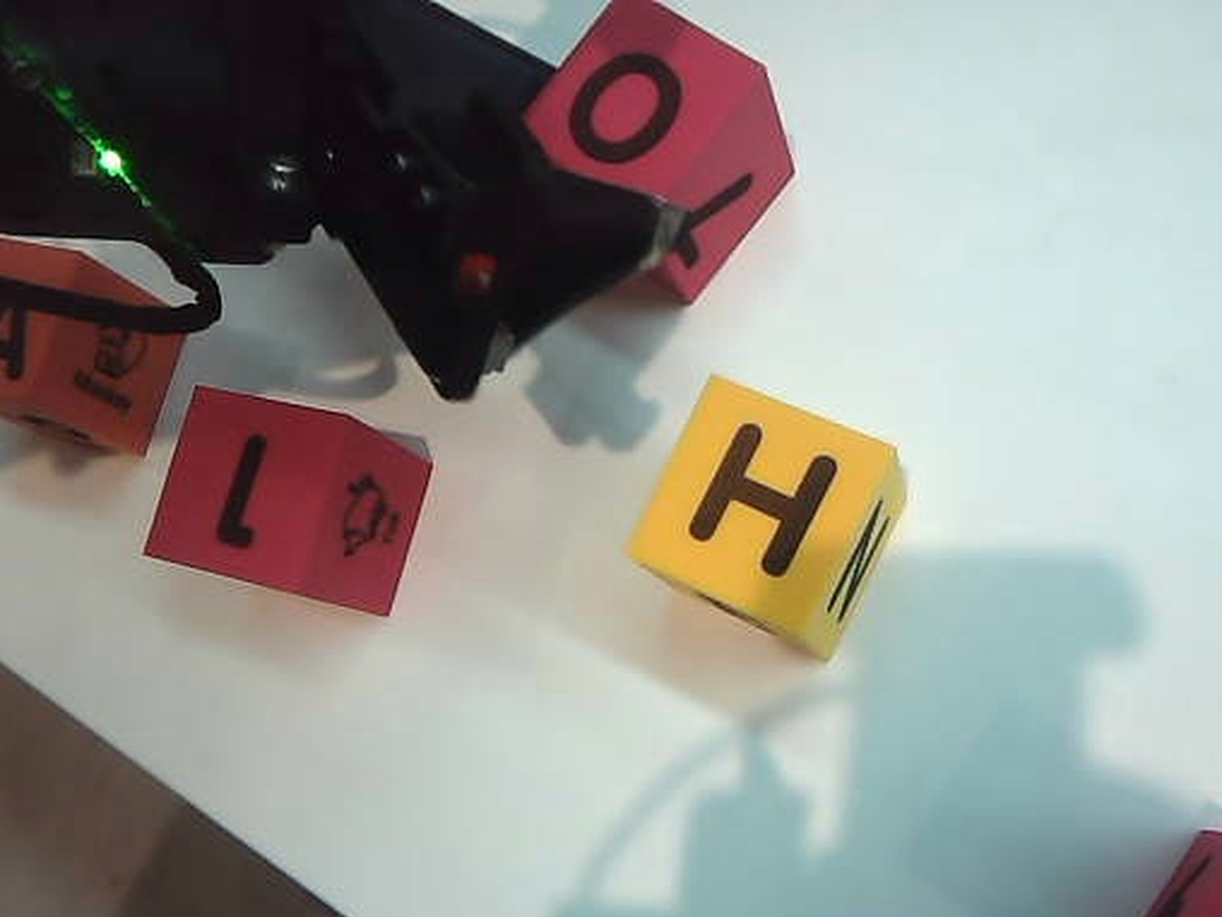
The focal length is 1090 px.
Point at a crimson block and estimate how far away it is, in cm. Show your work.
Pixel: (285, 494)
Endpoints: (268, 586), (314, 406)
Size in the image = √((314 - 268)² + (586 - 406)²) = 186 px
Real size ≈ 5.0 cm
Distance from the camera = focal length × real size / size in the image = 1090 × 5.0 / 186 = 29.3 cm
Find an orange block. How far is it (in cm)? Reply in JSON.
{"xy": [87, 383], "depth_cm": 34.4}
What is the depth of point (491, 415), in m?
0.340
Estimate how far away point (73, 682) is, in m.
0.364
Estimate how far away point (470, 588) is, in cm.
33.1
